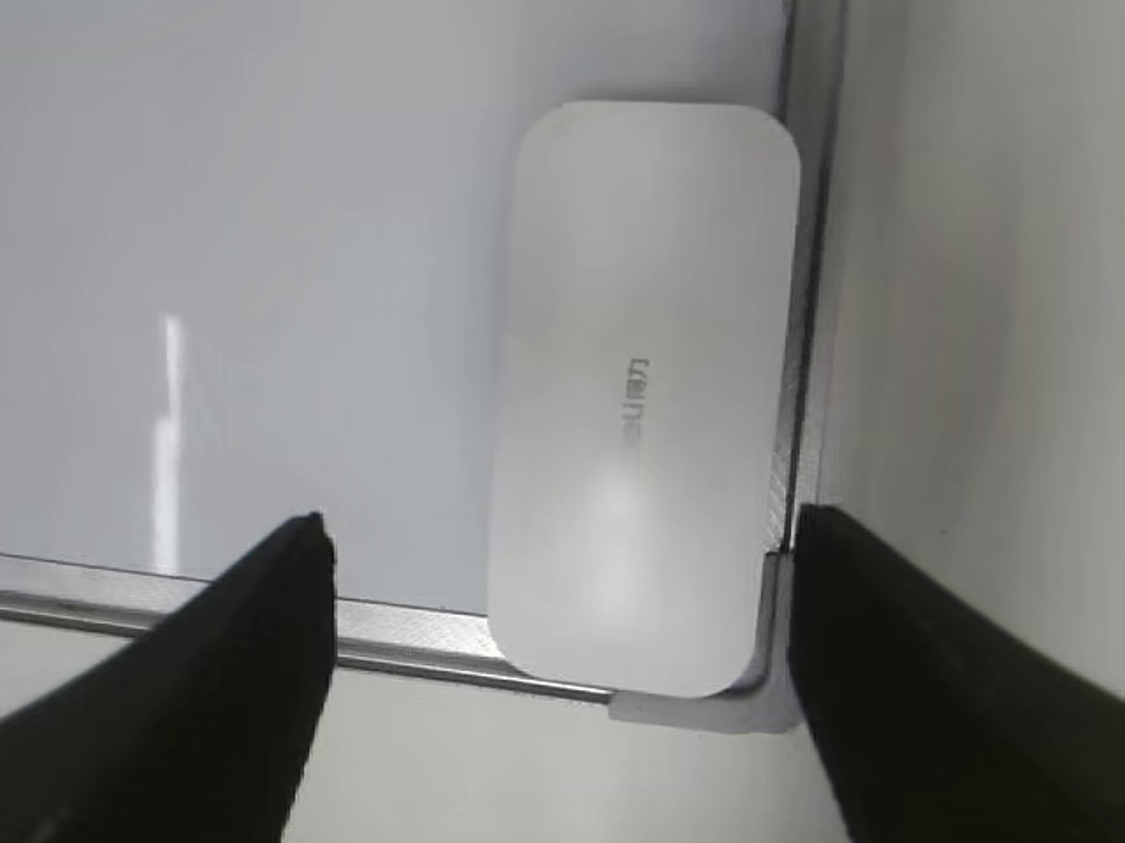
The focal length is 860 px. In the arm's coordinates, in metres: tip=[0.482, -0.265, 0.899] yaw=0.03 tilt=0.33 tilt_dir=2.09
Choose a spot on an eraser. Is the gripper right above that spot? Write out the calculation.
Eraser: pixel (638, 396)
Going straight down, the gripper lands at: (606, 452)
Gap right in the picture ~ 0.007 m
Gap up in the picture ~ 0.013 m
Picture right, in the arm's axes = (cos(yaw), sin(yaw)) = (cos(0.03), sin(0.03)) = (1.000, 0.030)
Picture up, in the arm's axes = (-sin(yaw), cos(yaw)) = (-0.030, 1.000)
Move = gap right * picture right + gap up * picture up = 0.007 * (1.000, 0.030) + 0.013 * (-0.030, 1.000) = (0.007, 0.013) m
Target = tip + move = (0.482, -0.265) + (0.007, 0.013) = (0.489, -0.252) m
Distance to move = sqrt(0.007**2 + 0.013**2) = 0.015 m
Lined up (within 0.02 m)? 0.015 < 0.02, so yes
